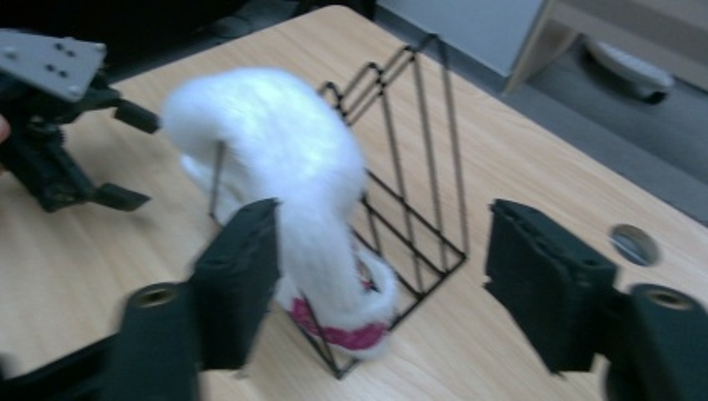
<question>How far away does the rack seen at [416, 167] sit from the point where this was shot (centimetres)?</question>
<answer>41</answer>
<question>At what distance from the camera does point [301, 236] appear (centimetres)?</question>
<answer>18</answer>
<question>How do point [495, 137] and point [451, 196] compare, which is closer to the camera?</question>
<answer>point [451, 196]</answer>
